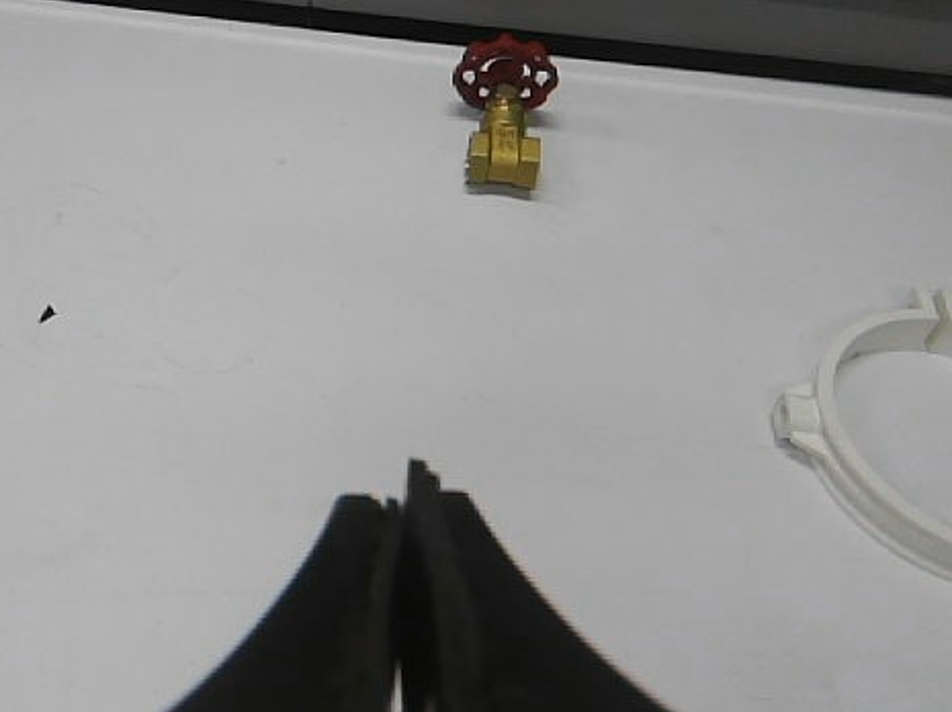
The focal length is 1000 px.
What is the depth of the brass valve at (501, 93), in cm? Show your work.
Real size ≈ 7.2 cm
Endpoints: (483, 183), (513, 39)
Apparent size = √((513 − 483)² + (183 − 39)²) = 147 px
Depth = focal length × real size ÷ apparent size = 1000 × 7.2 ÷ 147 = 49.0 cm
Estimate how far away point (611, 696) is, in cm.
7.5
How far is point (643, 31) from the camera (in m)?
0.559
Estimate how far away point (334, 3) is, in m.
0.556
